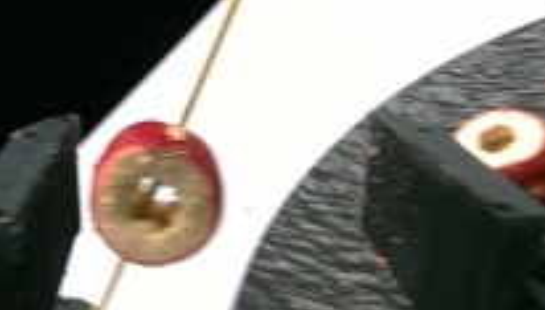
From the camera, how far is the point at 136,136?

113 millimeters, roughly.

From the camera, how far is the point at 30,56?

1186 millimeters, roughly.

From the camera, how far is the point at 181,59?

513 millimeters, roughly.

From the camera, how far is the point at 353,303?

183 millimeters, roughly.

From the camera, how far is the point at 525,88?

209 millimeters, roughly.

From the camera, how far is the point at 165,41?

1410 millimeters, roughly.

